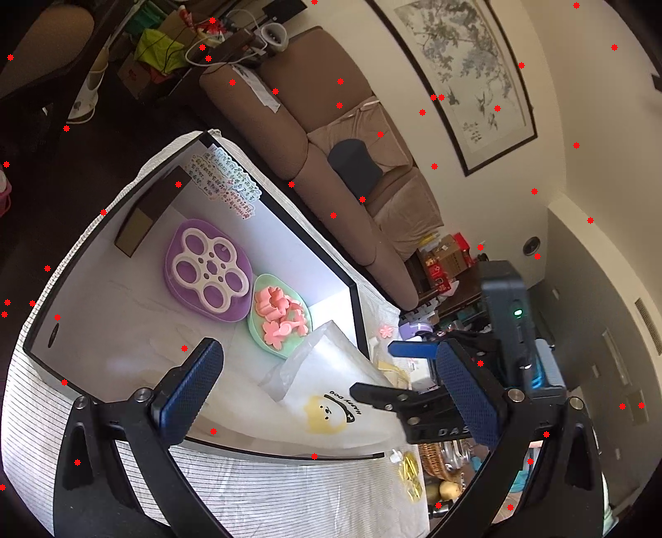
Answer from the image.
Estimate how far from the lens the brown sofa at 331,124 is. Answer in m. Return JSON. {"answer_m": 1.321}
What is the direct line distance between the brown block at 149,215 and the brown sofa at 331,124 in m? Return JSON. {"answer_m": 1.387}
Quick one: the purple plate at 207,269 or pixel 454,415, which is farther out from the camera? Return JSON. {"answer": "purple plate at 207,269"}
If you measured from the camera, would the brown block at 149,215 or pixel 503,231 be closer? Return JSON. {"answer": "brown block at 149,215"}
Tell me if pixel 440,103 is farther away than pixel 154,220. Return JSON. {"answer": true}
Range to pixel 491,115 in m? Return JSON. {"answer_m": 1.526}
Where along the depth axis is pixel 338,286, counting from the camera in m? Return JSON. {"answer_m": 0.423}
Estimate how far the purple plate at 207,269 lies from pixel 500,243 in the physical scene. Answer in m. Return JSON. {"answer_m": 3.158}
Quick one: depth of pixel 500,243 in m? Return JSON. {"answer_m": 2.547}
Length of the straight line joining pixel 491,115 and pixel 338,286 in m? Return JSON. {"answer_m": 2.159}
